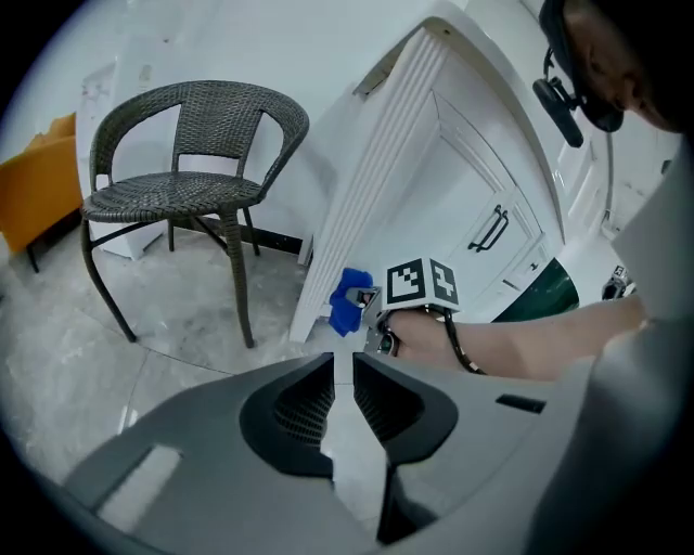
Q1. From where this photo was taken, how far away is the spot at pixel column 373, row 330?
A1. About 8.8 inches.

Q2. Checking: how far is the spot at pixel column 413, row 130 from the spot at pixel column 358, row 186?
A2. About 4.7 inches.

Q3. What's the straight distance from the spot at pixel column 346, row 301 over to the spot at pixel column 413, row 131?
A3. About 12.3 inches.

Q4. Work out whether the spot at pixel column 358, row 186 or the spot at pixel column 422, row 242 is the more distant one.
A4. The spot at pixel column 422, row 242.

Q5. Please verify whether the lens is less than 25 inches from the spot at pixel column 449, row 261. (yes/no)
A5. Yes.

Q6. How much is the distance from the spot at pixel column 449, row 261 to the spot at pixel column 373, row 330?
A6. About 11.0 inches.

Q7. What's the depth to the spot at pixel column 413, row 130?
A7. About 7.1 inches.

